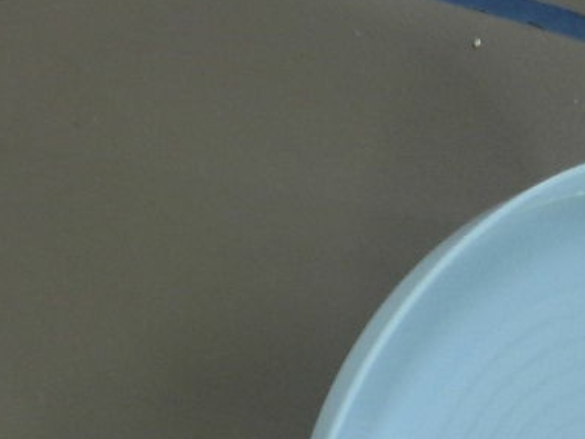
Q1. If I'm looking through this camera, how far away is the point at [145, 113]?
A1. 22.6 centimeters.

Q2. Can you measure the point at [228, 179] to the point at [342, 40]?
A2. 6.1 centimeters.

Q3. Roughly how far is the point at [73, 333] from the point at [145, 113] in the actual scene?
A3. 7.3 centimeters.

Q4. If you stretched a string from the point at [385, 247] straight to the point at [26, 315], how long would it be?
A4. 12.3 centimeters.

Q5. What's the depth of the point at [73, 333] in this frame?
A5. 22.2 centimeters.

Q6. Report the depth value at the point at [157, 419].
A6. 23.3 centimeters.

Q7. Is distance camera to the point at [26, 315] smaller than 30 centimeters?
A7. Yep.

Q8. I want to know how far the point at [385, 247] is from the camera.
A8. 25.8 centimeters.

